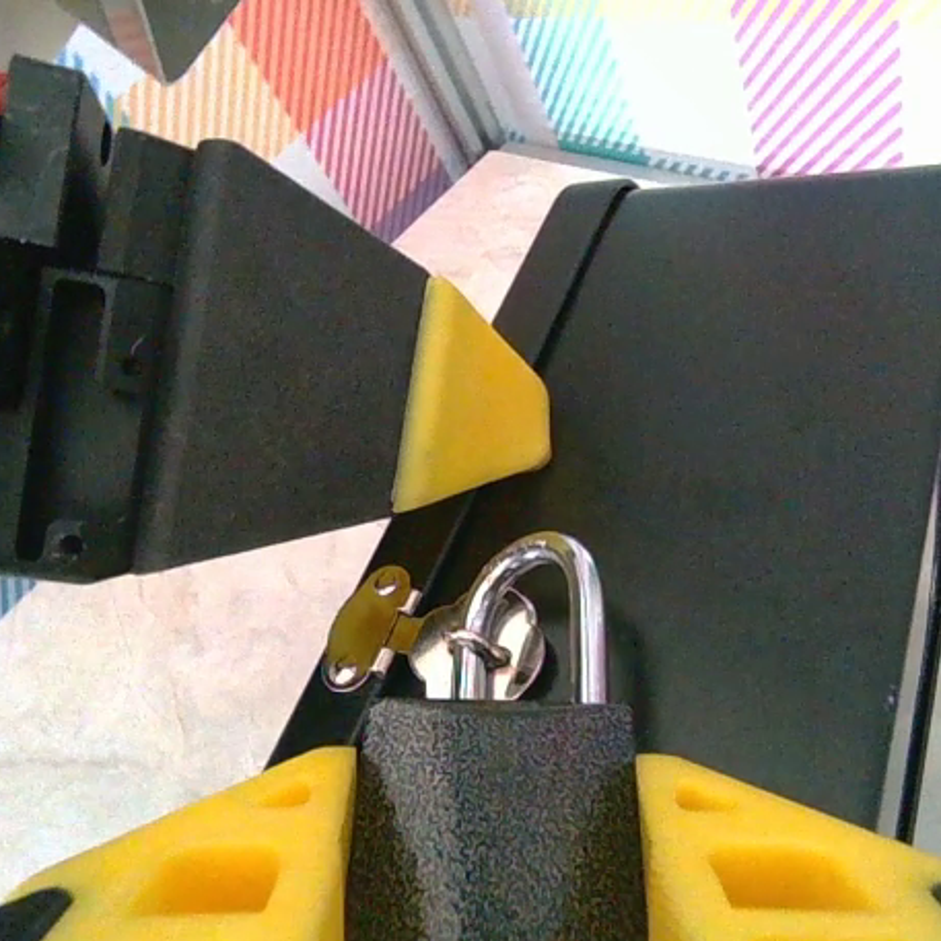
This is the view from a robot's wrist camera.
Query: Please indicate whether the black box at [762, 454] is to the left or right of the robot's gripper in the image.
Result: right
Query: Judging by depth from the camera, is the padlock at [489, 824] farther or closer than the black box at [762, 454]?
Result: closer
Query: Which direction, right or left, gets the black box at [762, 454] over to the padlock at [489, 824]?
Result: left
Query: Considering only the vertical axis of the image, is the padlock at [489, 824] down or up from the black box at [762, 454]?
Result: down
